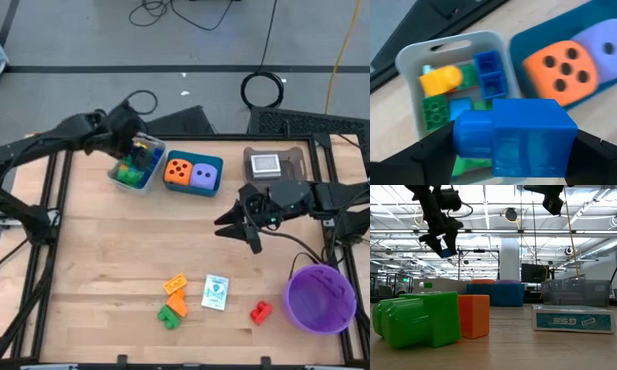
- TCP correction for the yellow brick at (440,78): left 2.7 in and up 0.0 in
- TCP approach distance the green brick at (435,108): 4.6 in
- side offset from the fingertips to the green brick at (435,108): left 3.2 in
